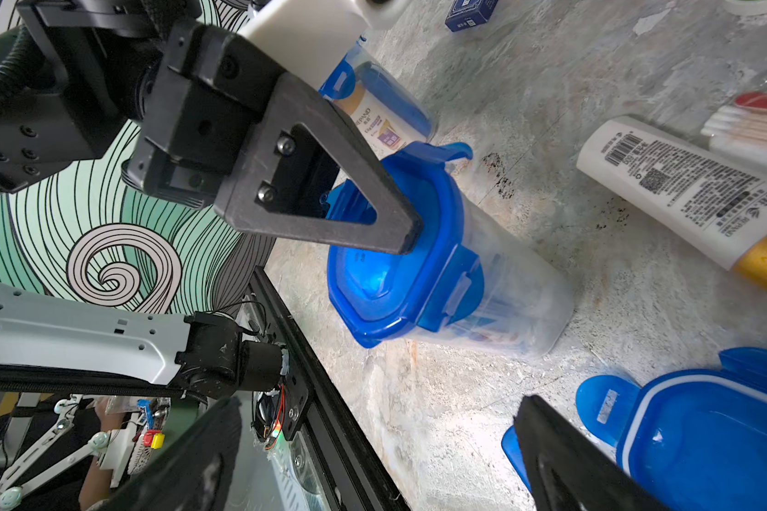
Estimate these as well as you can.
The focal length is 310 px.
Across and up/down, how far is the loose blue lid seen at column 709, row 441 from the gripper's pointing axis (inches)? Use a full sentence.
To line the gripper up with the loose blue lid seen at column 709, row 441 in its own frame, it should move 6.1 inches to the right and 2.2 inches down.

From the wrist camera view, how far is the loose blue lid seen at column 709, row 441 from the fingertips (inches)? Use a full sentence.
The separation between the fingertips and the loose blue lid seen at column 709, row 441 measures 6.6 inches.

